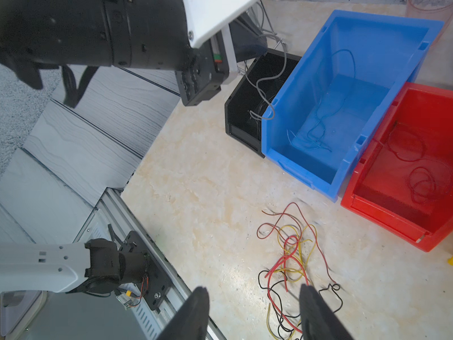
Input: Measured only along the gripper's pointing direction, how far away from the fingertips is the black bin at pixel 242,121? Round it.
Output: Roughly 39 centimeters.
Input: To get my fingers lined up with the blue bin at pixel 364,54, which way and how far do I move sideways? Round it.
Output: 18 centimeters to the right.
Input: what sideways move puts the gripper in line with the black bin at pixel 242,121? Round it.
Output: 3 centimeters to the left.
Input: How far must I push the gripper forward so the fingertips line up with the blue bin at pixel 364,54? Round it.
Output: Roughly 32 centimeters.
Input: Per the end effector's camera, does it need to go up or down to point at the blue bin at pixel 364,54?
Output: Up.
